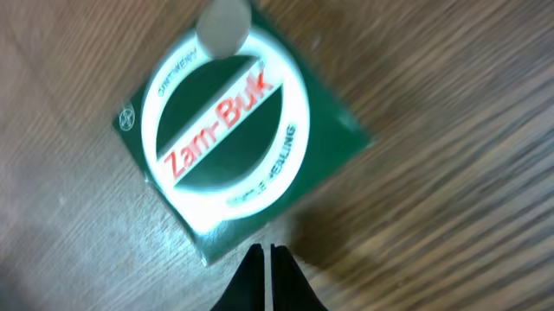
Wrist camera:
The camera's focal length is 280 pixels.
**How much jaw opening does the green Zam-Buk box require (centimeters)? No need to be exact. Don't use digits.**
six centimetres

